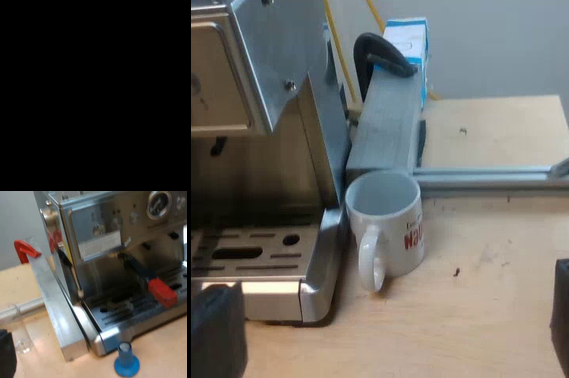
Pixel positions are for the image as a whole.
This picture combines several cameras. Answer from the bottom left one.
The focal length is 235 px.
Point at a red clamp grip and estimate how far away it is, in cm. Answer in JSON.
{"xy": [24, 249], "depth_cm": 76.3}
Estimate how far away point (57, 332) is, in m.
0.499
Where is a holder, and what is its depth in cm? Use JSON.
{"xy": [141, 270], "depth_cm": 38.7}
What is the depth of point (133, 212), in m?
0.359
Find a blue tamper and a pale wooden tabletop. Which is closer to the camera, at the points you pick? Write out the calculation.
Blue tamper: at (126, 364), depth ≈ 44.3 cm
Pale wooden tabletop: at (170, 347), depth ≈ 49.5 cm
Depths: 44.3 < 49.5
Closer to the camera: blue tamper
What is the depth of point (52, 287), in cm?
62.2
